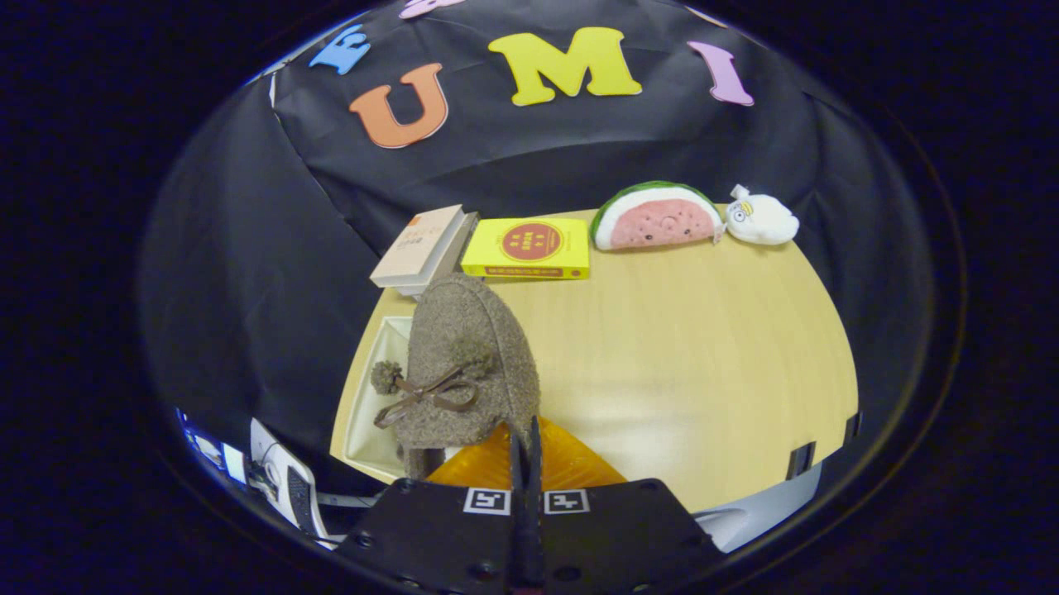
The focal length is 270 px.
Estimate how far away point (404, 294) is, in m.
0.566
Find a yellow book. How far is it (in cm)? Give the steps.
Location: (529, 247)
Opposite edges: (468, 246), (589, 249)
Span in pixels = √((589 - 468)² + (249 - 246)²) = 121 px
Physical span ≈ 26.4 cm
Depth = focal length × physical span / span in pixels = 270 × 26.4 / 121 = 58.9 cm
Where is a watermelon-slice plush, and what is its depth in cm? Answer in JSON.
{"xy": [654, 216], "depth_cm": 48.3}
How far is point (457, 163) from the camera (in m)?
0.676
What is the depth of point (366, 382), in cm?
32.6
